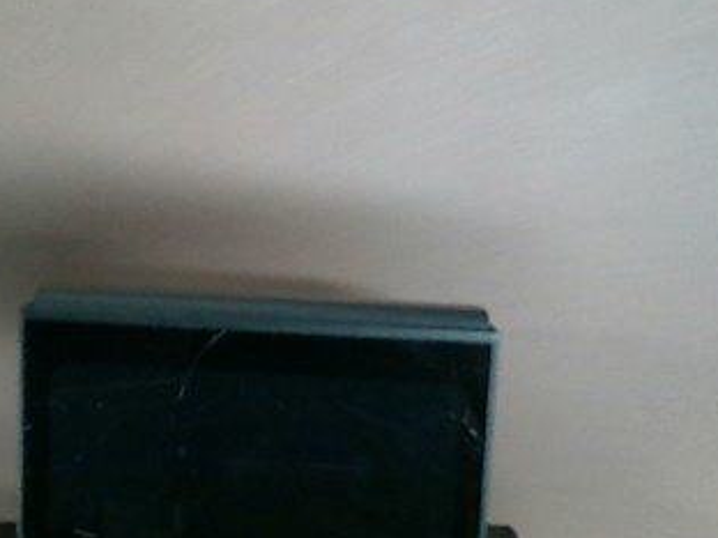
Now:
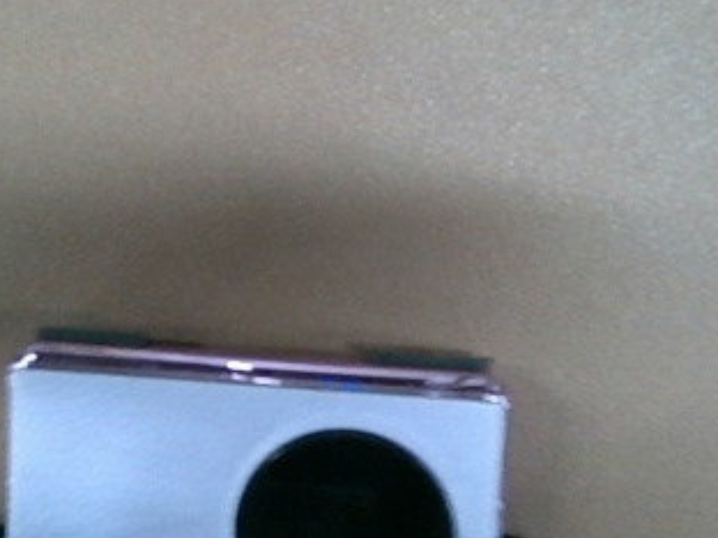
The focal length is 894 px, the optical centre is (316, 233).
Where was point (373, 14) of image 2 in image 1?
[224, 188]
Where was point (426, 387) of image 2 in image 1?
moved
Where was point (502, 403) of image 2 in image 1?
moved
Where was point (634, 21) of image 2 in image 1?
[403, 182]
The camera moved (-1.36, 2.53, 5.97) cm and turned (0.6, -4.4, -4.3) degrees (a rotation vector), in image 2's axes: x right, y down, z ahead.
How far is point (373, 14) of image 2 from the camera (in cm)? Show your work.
Same point in image 1: (224, 188)
Lens distortion: small
Corrected for the turn = (224, 188) rotated by (-0.6, 4.4, 4.3) degrees = (296, 193)
Disparity in y = 193 - 14 = 179 px
Pixels from centre = 193 - 233 = -40 px
Depth = (focal length * move down - pixels from centre * move ahead) / disparity = (894 * 2.53 - (-40) * 5.97) / 179 = (2261.82 - (-238.8)) / 179 = 2500.62 / 179 = 14.0 cm
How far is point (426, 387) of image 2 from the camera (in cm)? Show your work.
Same point in image 1: it moved, so can't triangulate
Depth by eye: about 13.3 cm
